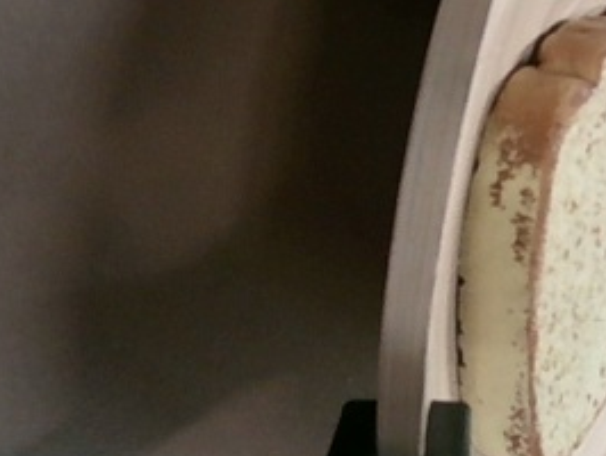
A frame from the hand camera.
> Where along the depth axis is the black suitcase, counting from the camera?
can't see any black suitcase
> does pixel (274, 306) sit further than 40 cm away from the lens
no
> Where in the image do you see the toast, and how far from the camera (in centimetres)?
(600, 210), 20.8 cm
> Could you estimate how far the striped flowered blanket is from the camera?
not in the image
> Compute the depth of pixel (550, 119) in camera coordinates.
about 17.8 cm
